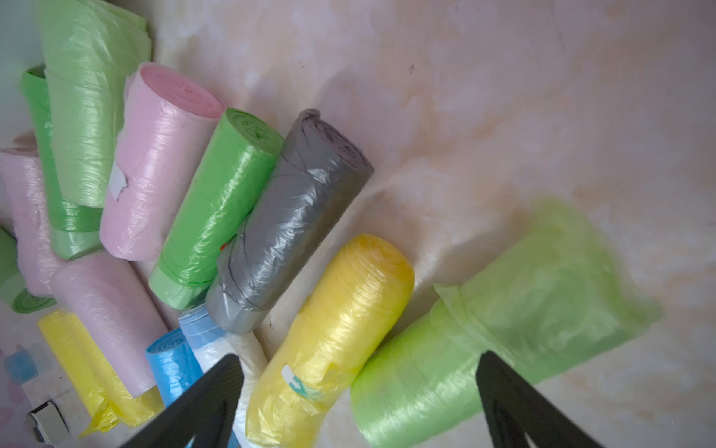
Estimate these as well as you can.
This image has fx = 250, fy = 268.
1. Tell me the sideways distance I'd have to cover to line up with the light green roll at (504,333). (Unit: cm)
Right 6.2 centimetres
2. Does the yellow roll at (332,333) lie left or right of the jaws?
Left
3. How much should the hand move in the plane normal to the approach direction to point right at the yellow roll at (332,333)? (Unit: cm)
Left 1.3 centimetres, then down 2.1 centimetres
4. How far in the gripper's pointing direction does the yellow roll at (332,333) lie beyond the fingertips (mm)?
Roughly 34 millimetres
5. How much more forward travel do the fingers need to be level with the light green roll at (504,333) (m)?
Roughly 0.013 metres
